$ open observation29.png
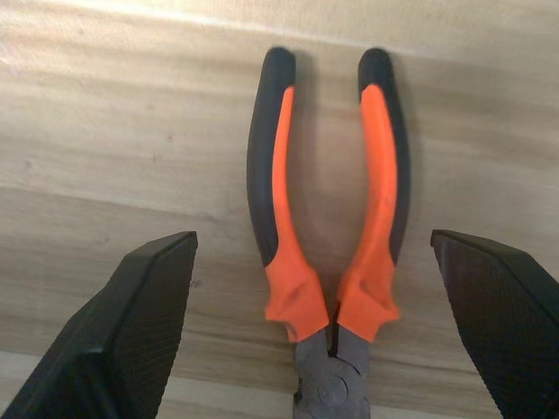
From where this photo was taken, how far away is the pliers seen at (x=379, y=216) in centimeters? About 11.6 cm.
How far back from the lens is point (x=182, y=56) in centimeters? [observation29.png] Depth: 13.0 cm.
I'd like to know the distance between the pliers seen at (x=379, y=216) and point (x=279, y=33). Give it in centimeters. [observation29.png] My estimate is 7.8 cm.
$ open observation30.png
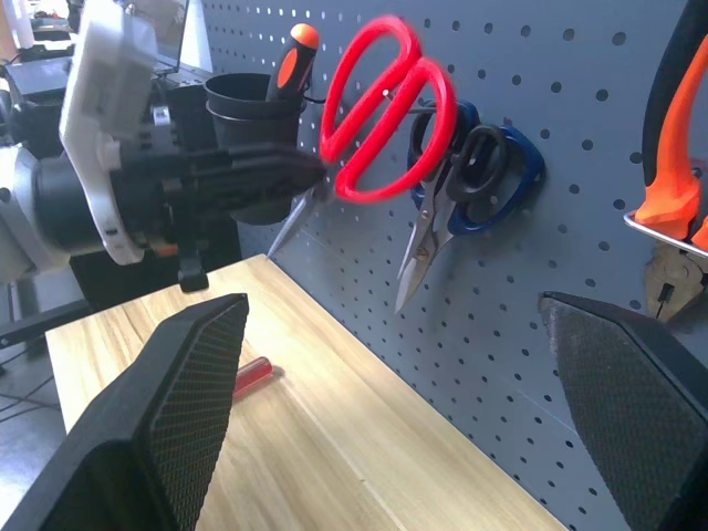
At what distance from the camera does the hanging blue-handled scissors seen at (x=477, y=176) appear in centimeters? 26.0 cm.
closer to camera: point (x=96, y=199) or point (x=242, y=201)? Point (x=96, y=199) sits closer.
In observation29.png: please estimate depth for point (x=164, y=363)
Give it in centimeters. 7.6 cm from the camera.
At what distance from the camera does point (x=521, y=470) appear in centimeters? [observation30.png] It's about 35.5 cm away.
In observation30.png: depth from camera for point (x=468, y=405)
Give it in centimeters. It's about 38.4 cm away.
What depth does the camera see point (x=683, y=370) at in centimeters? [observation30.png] About 6.5 cm from the camera.
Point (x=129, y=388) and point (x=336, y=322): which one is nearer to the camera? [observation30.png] Point (x=129, y=388), I think.
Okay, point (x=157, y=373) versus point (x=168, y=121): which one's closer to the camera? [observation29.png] Point (x=157, y=373), it seems.
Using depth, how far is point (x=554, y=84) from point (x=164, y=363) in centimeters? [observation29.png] Looks like 16.6 cm.
